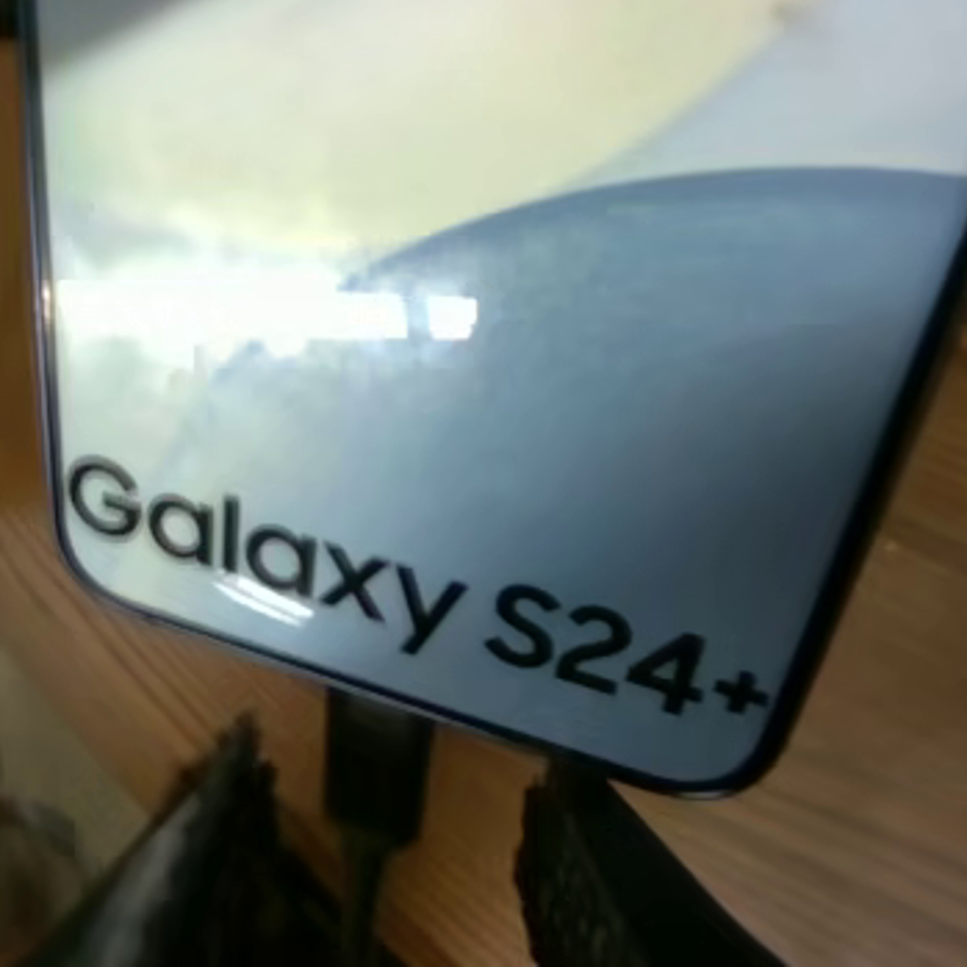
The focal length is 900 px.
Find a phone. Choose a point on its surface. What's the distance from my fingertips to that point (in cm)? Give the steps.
Where the fingertips would meet: pixel (419, 794), depth: about 9.5 cm
Phone: pixel (513, 234), depth: about 6.8 cm
Ahead = object depth - fingertip depth = 6.8 - 9.5 = -2.7 cm
Right of the fingertips: about 0.7 cm
Down from the fingertips: about -5.2 cm
Straight-line distance = sqrt(ahead^2 + right^2 + down^2) = sqrt((-2.7)^2 + 0.7^2 + (-5.2)^2) = 5.9 cm
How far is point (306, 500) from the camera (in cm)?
8.2
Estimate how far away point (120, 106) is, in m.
0.07
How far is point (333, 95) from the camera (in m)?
0.07
